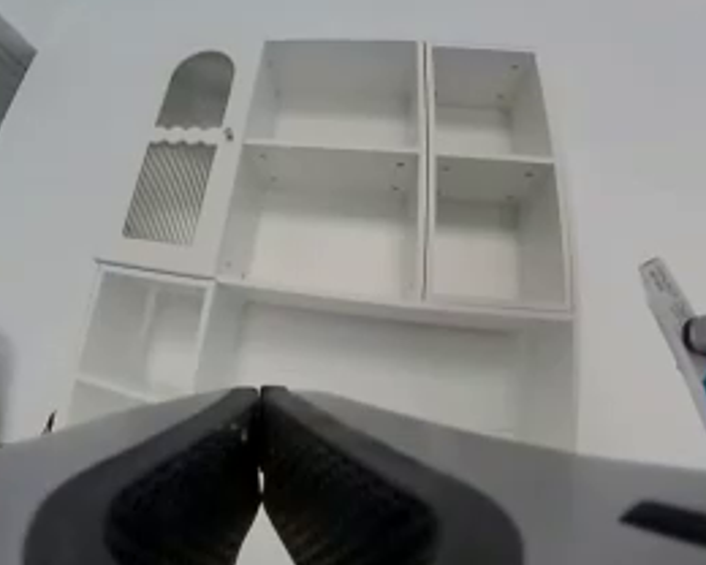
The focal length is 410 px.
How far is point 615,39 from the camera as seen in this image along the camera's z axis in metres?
1.17

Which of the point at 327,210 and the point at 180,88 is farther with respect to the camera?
the point at 327,210

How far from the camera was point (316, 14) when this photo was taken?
1.30m

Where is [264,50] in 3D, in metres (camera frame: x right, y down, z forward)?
(-0.208, -0.589, 0.915)

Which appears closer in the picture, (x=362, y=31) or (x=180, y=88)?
(x=180, y=88)

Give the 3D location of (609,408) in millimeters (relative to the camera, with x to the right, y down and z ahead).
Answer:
(627, 322, 983)

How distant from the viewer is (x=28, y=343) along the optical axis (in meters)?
1.13

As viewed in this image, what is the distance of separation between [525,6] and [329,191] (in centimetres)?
98.8

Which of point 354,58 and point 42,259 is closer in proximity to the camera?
point 354,58

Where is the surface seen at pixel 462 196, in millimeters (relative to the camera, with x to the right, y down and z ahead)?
(282, -208, 1039)

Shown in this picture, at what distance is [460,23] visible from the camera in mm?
1230

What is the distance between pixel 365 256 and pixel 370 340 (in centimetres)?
21.0

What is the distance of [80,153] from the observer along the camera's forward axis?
4.178 feet

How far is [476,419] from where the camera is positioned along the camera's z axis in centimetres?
100.5

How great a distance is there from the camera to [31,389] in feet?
3.59

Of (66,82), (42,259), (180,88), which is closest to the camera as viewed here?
(180,88)

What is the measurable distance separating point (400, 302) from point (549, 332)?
351 millimetres

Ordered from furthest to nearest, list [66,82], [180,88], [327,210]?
[66,82] → [327,210] → [180,88]

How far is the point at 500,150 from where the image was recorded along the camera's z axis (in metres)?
1.11

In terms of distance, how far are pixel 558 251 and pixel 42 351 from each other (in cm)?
147.2

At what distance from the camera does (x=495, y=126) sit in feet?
3.67

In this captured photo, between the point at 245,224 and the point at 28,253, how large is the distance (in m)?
0.95

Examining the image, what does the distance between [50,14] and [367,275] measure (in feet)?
7.01
